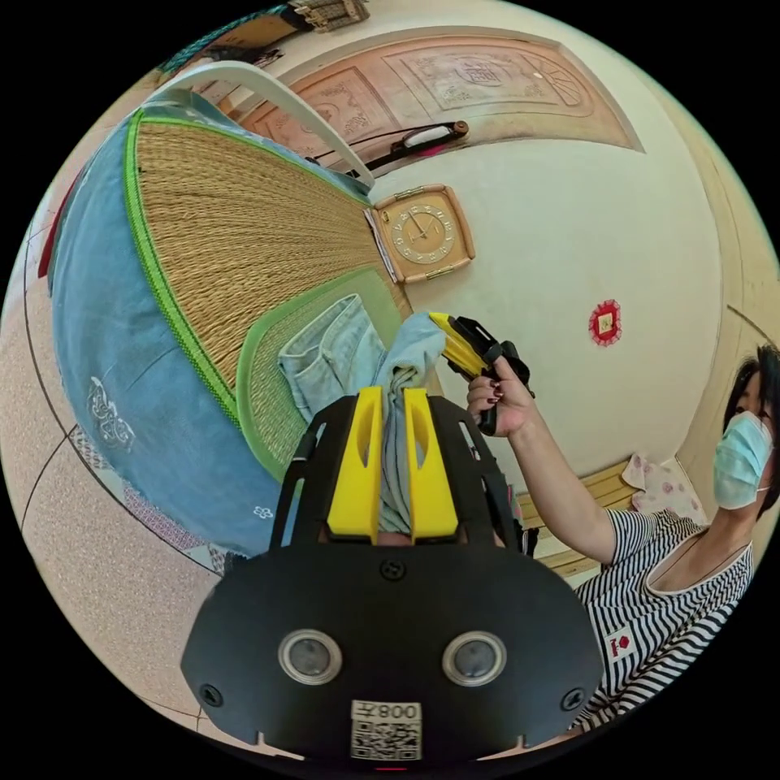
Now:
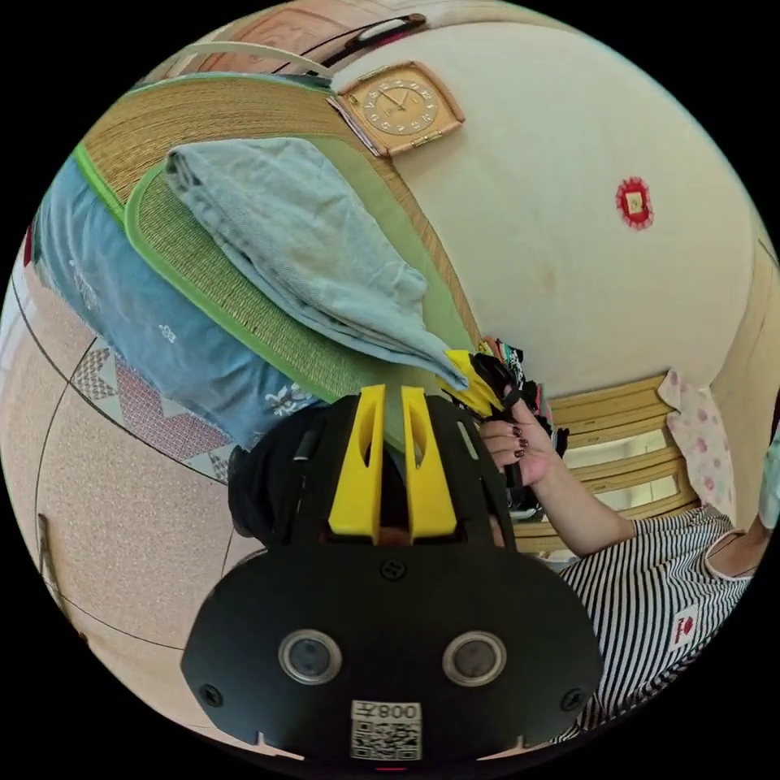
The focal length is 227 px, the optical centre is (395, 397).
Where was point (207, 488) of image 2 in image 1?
[204, 578]
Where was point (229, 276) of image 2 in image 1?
hidden
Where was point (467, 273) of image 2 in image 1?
[454, 391]
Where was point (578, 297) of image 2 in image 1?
[549, 410]
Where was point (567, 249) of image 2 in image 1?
[542, 370]
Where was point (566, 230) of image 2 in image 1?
[543, 355]
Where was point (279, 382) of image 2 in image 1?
hidden
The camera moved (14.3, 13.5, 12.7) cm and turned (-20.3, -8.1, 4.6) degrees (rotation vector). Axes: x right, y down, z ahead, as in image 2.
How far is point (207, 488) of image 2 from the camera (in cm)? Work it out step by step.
Match in image 1: (204, 578)
Lens distortion: too large to triangulate
Depth ≈ 62.3 cm
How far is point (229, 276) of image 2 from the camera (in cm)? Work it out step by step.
Match in image 1: hidden, so can't triangulate
Depth ≈ 18.2 cm
